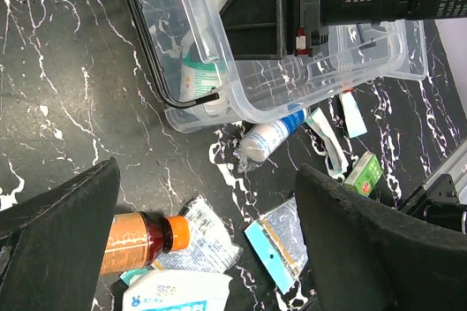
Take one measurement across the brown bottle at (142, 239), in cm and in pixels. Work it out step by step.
Physical span ≈ 4.0 cm
Opposite edges: (138, 212), (146, 265)
Span in the image = √((146 - 138)² + (265 - 212)²) = 54 px
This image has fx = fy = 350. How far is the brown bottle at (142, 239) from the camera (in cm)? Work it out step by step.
Depth = focal length · physical span / span in the image = 350 · 4.0 / 54 = 25.9 cm
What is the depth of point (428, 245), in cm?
6.3
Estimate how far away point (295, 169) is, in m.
0.41
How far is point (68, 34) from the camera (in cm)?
28.9
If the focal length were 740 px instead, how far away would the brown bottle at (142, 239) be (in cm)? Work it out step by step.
Depth = focal length · physical span / span in the image = 740 · 4.0 / 54 = 54.8 cm
